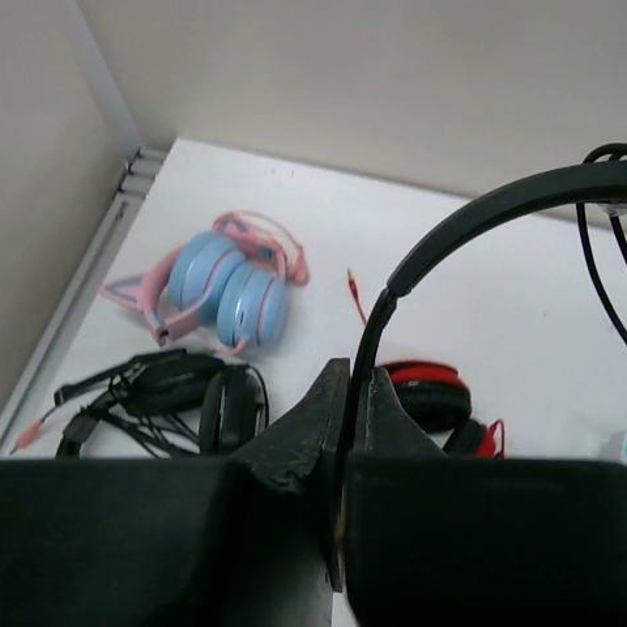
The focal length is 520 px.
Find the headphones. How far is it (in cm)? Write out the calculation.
Location: (226, 280)
Edge pixels: (187, 245), (246, 346)
Span in the image = √((246 - 187)² + (346 - 245)²) = 117 px
Physical span ≈ 11.6 cm
Distance from the camera = focal length · physical span / span in the image = 520 · 11.6 / 117 = 51.6 cm
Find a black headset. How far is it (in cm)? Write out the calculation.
Location: (157, 385)
Edge pixels: (55, 404), (267, 402)
Span in the image = √((267 - 55)² + (404 - 402)²) = 212 px
Physical span ≈ 17.1 cm
Distance from the camera = focal length · physical span / span in the image = 520 · 17.1 / 212 = 41.9 cm
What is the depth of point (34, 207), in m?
0.51
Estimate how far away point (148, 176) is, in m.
0.64
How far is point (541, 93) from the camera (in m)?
0.51
